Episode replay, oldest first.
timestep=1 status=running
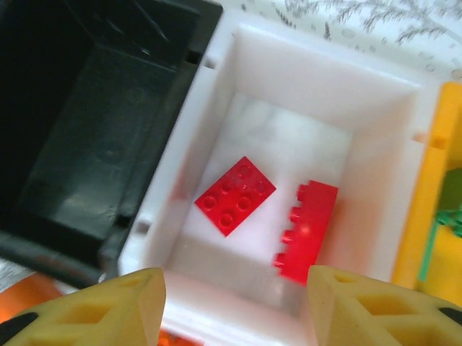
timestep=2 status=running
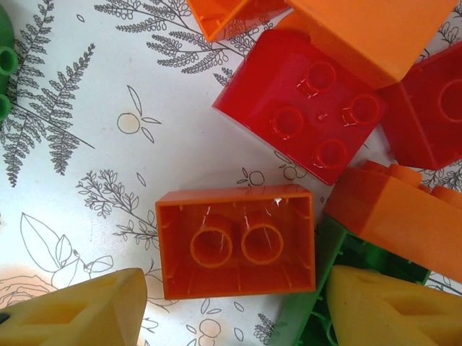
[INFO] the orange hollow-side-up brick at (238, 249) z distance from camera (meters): 0.10
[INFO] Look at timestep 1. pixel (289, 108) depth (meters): 0.22
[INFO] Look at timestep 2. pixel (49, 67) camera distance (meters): 0.10
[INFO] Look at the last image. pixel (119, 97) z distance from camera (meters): 0.10
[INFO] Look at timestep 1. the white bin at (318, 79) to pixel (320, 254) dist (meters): 0.12
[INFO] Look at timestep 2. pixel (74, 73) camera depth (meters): 0.10
